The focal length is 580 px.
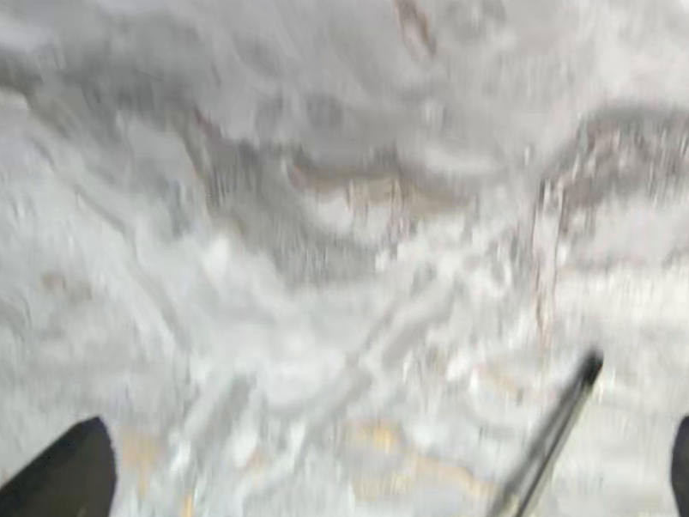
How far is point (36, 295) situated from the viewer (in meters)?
0.256

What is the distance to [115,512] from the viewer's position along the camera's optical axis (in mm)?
254

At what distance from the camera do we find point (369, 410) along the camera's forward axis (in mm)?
260

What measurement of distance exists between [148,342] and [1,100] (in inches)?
4.62

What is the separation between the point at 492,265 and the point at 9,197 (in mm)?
210

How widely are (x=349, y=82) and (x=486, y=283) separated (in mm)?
108

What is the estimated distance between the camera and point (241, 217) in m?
0.261

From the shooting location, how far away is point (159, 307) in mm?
258

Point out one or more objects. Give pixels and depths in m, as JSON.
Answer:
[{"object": "shaft", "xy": [540, 463], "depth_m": 0.262}]

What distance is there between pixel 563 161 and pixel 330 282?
12.4 centimetres

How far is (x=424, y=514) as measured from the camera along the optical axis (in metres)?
0.260

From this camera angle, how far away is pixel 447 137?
0.267 metres

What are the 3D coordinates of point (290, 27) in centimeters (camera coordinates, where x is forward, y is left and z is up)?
(26.5, 2.5, 10.4)

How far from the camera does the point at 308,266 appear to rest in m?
0.262

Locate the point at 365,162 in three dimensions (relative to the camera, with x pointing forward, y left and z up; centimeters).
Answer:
(26.4, -1.1, 4.3)
